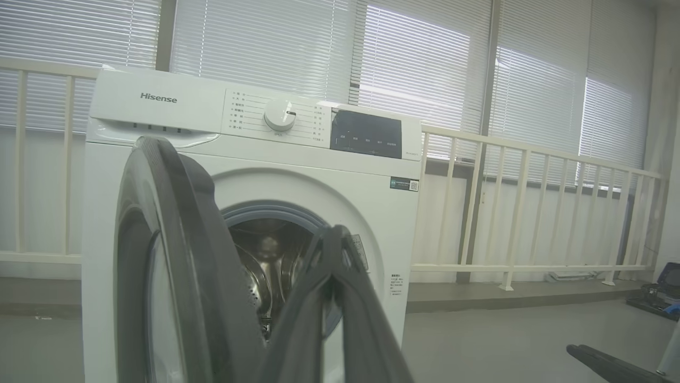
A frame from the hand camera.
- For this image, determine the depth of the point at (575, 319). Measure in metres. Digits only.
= 1.34
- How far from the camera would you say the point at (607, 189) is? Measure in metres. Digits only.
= 1.66
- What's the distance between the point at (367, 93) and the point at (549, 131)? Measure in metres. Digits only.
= 1.24
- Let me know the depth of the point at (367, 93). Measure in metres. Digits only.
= 1.39
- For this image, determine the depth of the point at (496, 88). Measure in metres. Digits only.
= 1.54
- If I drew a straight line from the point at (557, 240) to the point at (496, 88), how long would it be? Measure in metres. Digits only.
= 1.02
